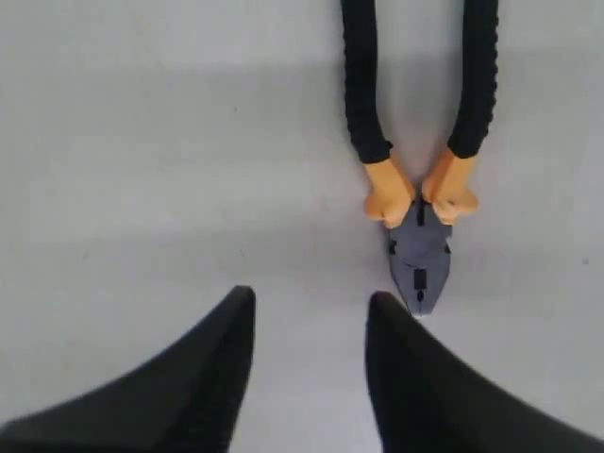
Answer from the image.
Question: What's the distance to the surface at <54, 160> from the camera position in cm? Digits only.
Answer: 19.4

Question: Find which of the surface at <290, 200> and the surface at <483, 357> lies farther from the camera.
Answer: surface at <483, 357>

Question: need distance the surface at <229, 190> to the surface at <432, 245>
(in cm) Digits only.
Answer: 9.0

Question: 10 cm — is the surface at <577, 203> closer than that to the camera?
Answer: nope

